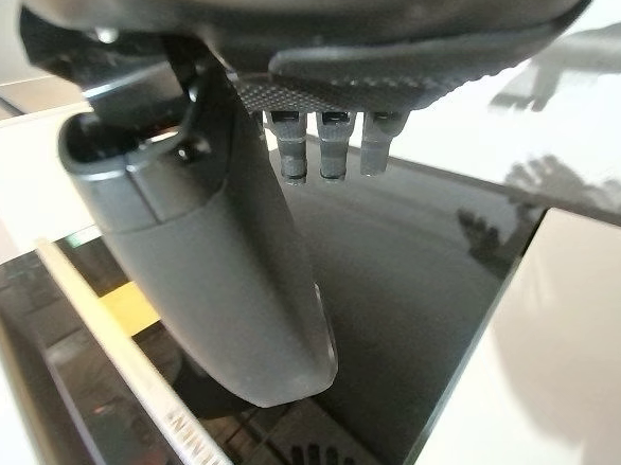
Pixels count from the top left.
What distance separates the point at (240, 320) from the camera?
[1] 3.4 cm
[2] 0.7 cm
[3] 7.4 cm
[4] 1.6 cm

3

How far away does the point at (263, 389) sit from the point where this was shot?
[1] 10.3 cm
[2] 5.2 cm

1

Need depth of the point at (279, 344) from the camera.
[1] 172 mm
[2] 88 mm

2

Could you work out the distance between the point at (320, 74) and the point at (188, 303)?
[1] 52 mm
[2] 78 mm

1

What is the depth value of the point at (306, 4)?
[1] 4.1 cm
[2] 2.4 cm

1

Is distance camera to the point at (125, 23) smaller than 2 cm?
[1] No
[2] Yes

1

